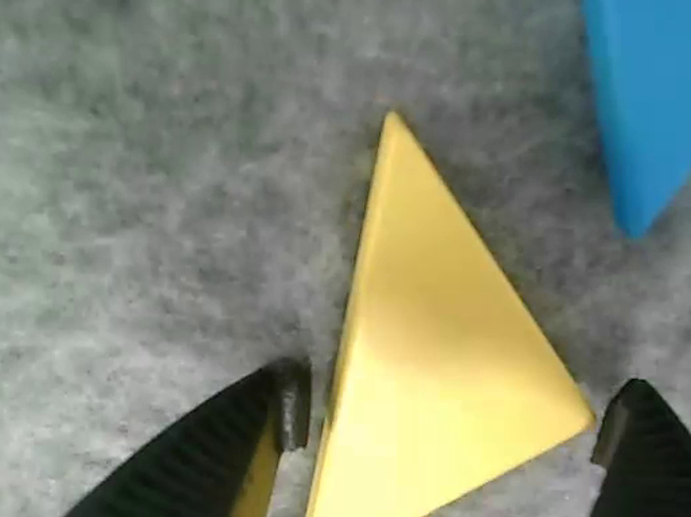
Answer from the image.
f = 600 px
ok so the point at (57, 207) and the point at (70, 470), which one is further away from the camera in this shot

The point at (70, 470)

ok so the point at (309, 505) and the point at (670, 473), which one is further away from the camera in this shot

The point at (309, 505)

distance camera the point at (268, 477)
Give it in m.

0.104 m

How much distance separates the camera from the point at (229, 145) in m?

0.093 m

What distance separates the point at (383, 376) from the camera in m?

0.110 m

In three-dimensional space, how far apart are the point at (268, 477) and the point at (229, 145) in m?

0.056 m

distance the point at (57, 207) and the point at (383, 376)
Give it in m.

0.062 m

